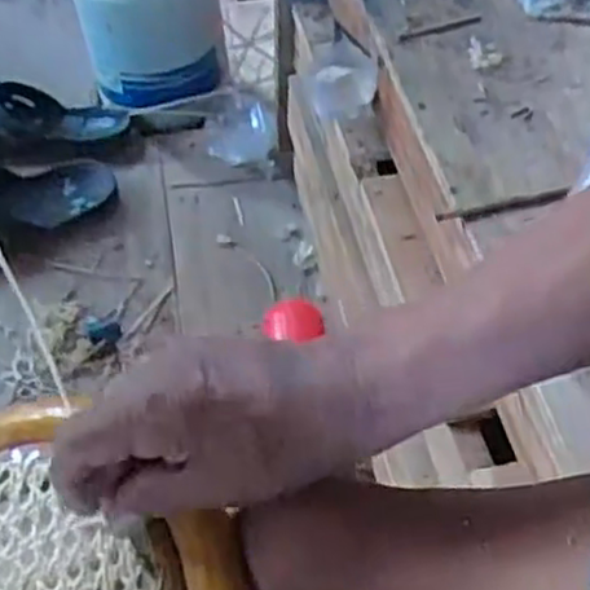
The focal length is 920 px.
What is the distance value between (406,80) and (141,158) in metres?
0.442

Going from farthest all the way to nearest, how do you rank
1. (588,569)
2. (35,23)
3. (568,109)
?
(35,23) > (568,109) > (588,569)

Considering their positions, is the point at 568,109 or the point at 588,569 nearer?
the point at 588,569

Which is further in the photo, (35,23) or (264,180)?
(35,23)

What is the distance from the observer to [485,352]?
0.342 meters

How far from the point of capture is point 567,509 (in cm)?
36.4

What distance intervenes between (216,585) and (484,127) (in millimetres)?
364

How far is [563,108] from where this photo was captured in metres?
0.622

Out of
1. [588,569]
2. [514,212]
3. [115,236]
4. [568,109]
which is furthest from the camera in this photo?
[115,236]

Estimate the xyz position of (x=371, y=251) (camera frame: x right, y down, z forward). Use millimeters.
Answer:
(56, -32, 671)

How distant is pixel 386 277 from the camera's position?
64.6 centimetres

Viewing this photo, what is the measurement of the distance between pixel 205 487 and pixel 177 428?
30 millimetres

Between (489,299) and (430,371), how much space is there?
0.035 meters

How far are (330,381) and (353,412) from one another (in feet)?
0.049

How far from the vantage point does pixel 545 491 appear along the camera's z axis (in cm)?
38.7

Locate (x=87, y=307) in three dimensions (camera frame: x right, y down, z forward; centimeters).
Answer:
(-19.6, 1.1, 86.8)

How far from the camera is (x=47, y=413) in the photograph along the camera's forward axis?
45.0 cm

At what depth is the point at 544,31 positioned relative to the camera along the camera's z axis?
0.669 metres

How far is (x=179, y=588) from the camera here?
1.216 feet

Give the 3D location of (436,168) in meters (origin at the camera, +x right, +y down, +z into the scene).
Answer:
(0.089, -0.080, 0.578)

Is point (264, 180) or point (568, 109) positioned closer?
point (568, 109)

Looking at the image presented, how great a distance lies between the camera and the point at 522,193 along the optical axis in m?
0.568

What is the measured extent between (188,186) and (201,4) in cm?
18.5
